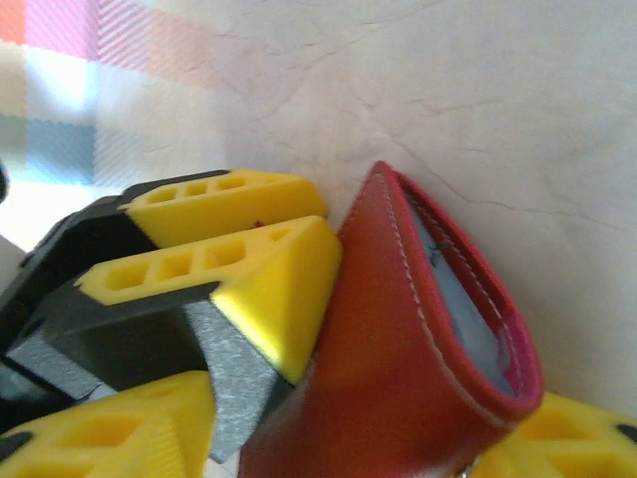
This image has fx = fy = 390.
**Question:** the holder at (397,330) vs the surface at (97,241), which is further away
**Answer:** The surface at (97,241) is the farther one.

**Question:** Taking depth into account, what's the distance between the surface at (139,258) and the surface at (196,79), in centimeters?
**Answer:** Roughly 17.0 centimeters.

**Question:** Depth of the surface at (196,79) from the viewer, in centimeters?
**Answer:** Roughly 23.5 centimeters.

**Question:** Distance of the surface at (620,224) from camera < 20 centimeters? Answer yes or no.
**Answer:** yes

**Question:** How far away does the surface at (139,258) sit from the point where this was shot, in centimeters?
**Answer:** Close to 10.1 centimeters.

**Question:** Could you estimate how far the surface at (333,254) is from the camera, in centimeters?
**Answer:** 10.7 centimeters from the camera.

